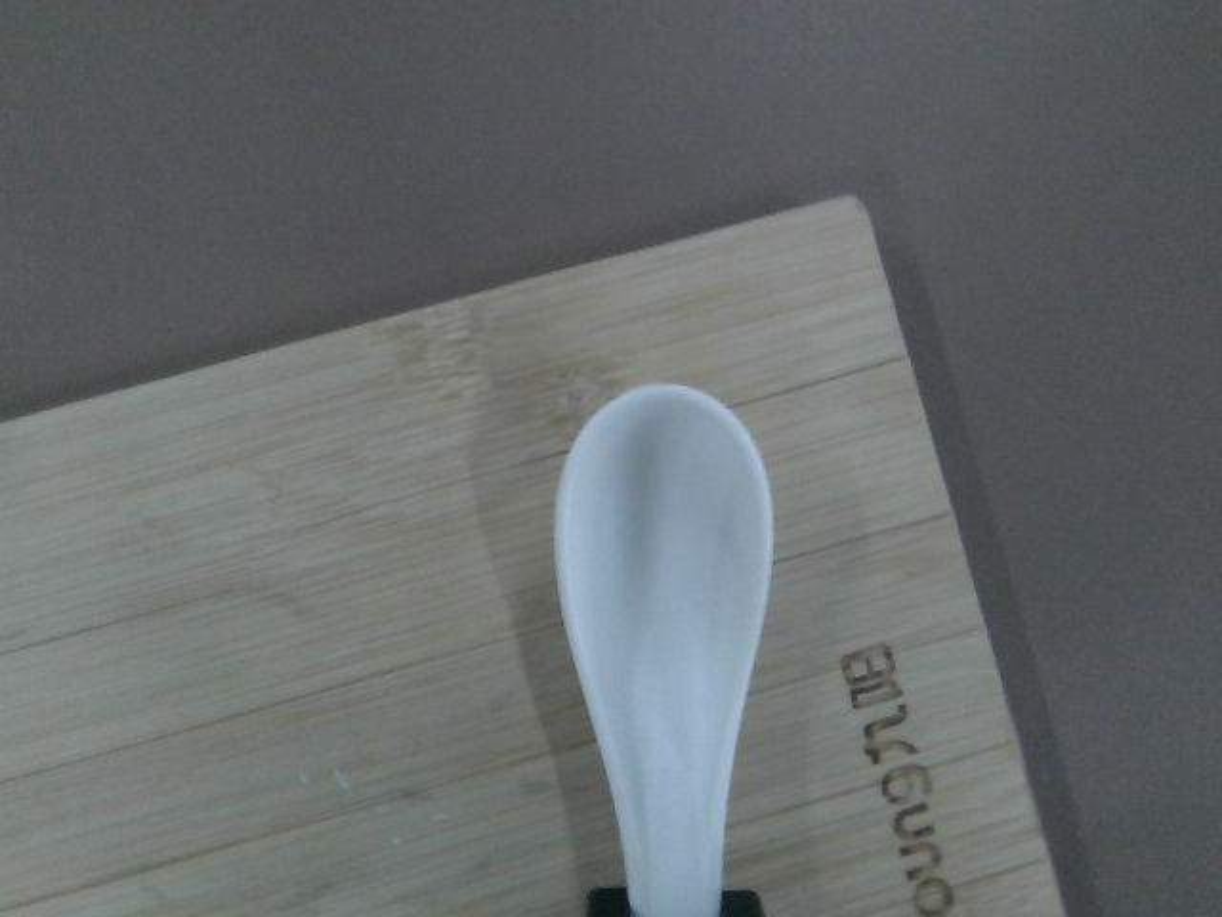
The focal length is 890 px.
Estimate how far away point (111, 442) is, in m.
0.17
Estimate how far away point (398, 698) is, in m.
0.16
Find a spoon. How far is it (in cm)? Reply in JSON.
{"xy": [663, 505], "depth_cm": 16.3}
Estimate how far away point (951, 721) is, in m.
0.17
